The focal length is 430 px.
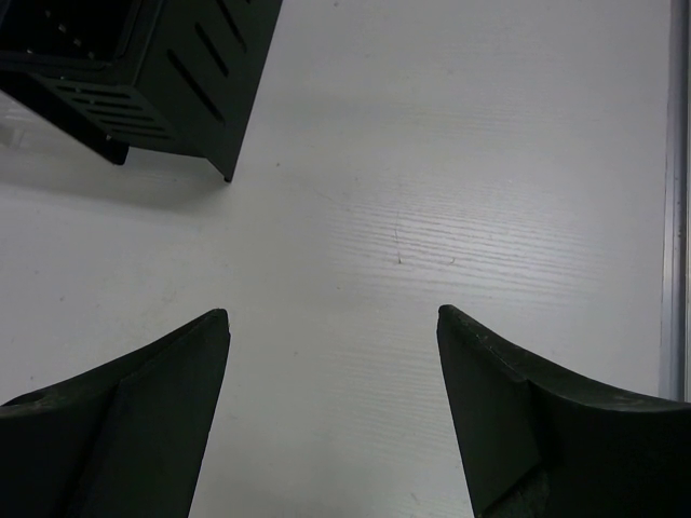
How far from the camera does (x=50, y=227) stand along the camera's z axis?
0.355 metres

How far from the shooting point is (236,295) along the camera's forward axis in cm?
32.2

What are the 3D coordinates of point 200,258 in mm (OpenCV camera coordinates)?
(-115, -3, 332)

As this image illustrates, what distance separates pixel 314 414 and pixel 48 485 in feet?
0.812

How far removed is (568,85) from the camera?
32.3 cm

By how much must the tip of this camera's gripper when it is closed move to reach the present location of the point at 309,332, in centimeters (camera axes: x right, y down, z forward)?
(-2.3, 3.2, 16.0)

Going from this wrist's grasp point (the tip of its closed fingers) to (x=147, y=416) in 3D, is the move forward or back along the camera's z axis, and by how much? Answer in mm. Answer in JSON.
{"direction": "back", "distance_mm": 60}

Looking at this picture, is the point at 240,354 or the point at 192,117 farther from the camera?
the point at 240,354

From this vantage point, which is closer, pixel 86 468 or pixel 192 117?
pixel 86 468

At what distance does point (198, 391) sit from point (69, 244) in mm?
302

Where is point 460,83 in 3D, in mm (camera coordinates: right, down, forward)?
(89, -141, 335)

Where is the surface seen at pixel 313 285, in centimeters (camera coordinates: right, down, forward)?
(-2.5, 1.7, 31.6)

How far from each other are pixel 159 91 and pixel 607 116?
30.8 cm

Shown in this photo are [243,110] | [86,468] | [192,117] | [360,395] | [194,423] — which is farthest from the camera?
[243,110]

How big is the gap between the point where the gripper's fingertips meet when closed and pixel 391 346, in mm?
160

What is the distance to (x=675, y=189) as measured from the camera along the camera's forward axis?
300 mm

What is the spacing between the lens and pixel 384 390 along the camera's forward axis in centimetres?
29.4

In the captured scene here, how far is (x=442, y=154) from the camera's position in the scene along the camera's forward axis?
324 mm

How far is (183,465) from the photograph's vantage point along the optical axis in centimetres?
10.7

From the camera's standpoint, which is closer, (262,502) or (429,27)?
(262,502)

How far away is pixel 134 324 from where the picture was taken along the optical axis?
0.328 metres

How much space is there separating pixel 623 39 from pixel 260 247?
0.322 m

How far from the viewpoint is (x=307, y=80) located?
0.353 meters

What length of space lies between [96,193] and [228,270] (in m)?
0.139

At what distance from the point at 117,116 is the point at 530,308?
0.306m

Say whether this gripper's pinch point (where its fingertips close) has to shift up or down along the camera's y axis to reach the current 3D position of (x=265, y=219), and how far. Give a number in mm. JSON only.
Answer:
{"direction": "up", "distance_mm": 52}

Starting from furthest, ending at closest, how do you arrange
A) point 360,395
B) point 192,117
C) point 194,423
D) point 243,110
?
point 243,110
point 360,395
point 192,117
point 194,423
